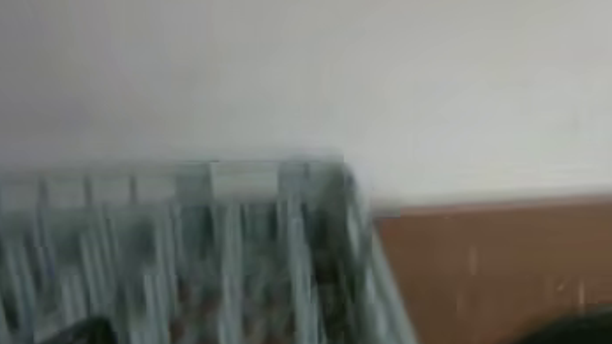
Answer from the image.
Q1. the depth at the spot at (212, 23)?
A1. Around 59.1 centimetres.

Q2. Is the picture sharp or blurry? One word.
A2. Blurry

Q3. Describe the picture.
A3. A blurry view shows a grey-green slatted basket or rack on the left, with a brown surface to its right and a plain pale wall behind.

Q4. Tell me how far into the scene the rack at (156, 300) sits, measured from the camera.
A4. Around 51.7 centimetres.

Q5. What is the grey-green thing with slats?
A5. It looks like a slatted basket or rack.

